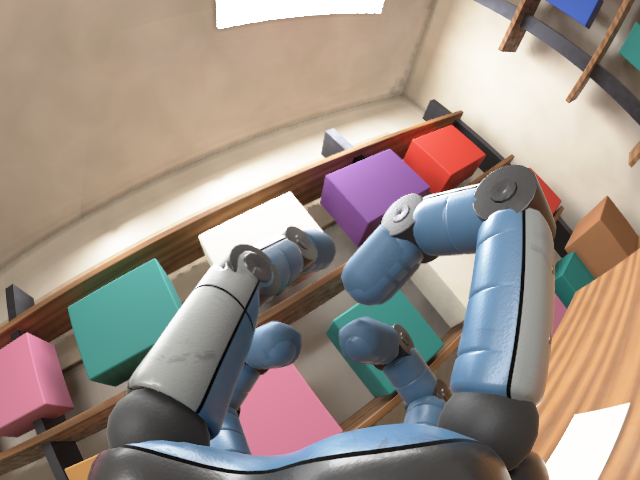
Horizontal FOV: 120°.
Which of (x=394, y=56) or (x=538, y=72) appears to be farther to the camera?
(x=394, y=56)

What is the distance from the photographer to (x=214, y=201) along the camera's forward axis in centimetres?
165.5

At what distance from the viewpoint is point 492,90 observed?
5.999 feet

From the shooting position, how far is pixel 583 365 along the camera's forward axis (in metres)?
0.461

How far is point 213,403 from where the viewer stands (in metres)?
0.046

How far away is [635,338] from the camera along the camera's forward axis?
34.9 centimetres

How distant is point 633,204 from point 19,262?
3944 millimetres

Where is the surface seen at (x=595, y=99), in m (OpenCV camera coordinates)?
(1.720, -0.877, 1.205)

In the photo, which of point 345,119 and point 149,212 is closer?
point 149,212

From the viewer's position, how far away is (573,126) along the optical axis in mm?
1430

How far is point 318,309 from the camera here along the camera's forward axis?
1411 mm

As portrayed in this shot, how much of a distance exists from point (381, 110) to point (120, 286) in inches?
89.23

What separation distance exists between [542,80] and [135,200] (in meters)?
2.723

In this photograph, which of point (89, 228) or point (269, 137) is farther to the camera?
point (269, 137)

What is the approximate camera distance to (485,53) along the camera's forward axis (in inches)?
67.15

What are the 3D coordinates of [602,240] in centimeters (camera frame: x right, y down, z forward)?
(153.4, 0.3, 115.5)

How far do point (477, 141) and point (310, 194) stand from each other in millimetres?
1284

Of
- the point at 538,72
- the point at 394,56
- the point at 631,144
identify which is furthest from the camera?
the point at 394,56

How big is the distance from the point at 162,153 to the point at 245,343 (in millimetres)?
1847

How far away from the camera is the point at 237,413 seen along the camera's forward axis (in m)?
0.119

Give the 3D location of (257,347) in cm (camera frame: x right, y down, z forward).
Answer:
(-2.4, 4.1, 10.9)

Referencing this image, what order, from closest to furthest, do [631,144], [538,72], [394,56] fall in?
1. [631,144]
2. [538,72]
3. [394,56]

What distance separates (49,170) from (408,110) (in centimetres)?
266.1
